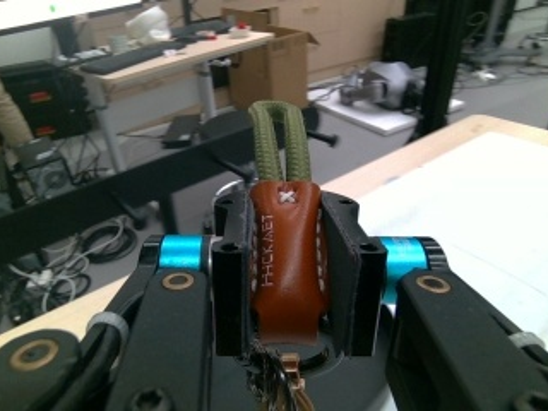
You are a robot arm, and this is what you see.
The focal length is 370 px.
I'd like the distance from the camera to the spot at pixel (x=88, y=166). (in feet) 6.3 feet
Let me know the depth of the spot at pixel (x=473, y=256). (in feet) 1.4 feet
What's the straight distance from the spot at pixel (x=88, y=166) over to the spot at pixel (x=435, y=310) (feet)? 7.0 feet
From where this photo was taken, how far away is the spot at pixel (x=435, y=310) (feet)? 0.2 feet
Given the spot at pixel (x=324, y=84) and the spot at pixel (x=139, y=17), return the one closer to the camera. the spot at pixel (x=139, y=17)
